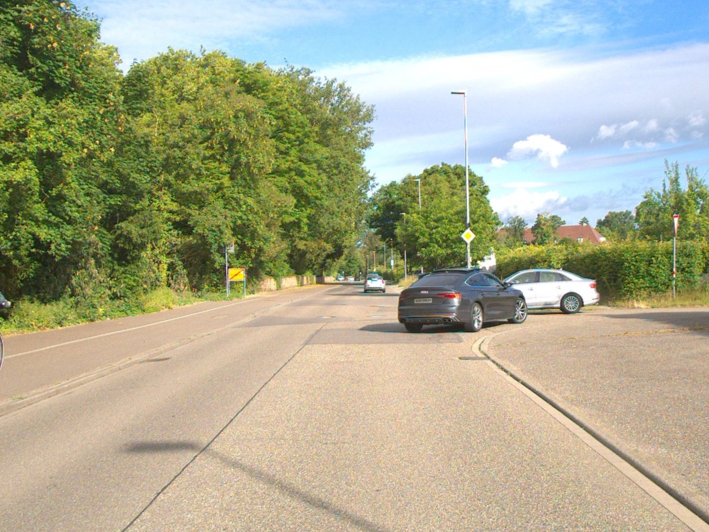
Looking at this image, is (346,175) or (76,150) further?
(346,175)

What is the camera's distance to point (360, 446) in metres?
7.42

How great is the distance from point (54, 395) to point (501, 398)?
6401 millimetres

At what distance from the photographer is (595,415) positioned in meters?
8.62

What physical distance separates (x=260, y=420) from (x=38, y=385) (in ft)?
18.2

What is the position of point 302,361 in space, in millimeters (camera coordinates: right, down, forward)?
(-894, 1549, 14313)

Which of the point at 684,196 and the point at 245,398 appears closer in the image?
the point at 245,398

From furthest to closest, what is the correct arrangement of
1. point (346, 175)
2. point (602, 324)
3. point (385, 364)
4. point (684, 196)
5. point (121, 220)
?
point (346, 175)
point (684, 196)
point (121, 220)
point (602, 324)
point (385, 364)

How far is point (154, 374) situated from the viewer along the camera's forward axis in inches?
557

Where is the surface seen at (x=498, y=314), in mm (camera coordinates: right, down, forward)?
(3502, 1134, 20255)

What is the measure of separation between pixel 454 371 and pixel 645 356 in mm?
3036

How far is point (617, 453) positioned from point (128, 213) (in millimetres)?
27468

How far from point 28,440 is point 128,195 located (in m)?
24.8

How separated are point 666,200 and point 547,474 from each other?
35575 mm

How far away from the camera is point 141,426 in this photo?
890 cm

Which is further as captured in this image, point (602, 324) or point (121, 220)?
point (121, 220)

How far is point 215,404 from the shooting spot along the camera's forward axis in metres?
10.1

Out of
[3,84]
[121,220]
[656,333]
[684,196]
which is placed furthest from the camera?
[684,196]

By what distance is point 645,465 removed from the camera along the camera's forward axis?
21.3 ft

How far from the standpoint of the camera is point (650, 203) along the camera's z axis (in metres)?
39.7

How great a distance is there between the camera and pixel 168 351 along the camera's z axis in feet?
61.4

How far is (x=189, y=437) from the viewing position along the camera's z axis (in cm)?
811

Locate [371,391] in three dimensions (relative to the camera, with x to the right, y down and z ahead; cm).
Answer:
(22, 154, 1079)
